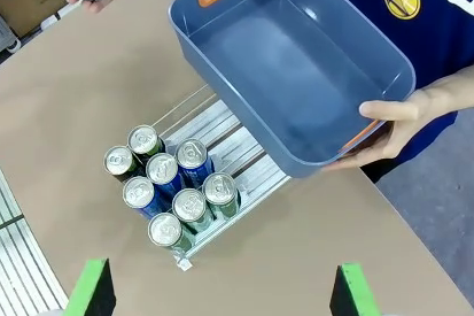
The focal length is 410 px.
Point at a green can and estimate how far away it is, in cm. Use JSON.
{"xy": [220, 189], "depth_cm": 63.0}
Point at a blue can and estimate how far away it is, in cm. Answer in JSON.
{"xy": [192, 156], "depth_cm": 65.2}
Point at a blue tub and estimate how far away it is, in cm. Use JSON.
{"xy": [292, 56], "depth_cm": 57.0}
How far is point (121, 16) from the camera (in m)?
0.945
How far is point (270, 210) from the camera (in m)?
0.752
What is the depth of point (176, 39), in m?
0.901
